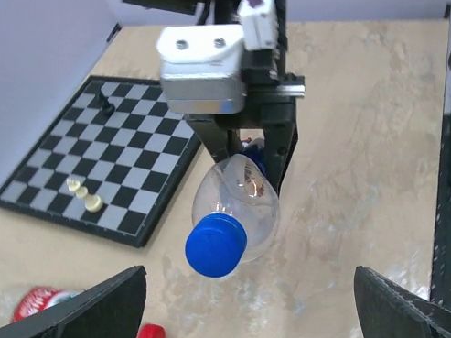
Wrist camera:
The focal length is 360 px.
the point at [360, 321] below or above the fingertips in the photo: below
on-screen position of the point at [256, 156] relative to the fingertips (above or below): above
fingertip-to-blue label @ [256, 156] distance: 146 millimeters
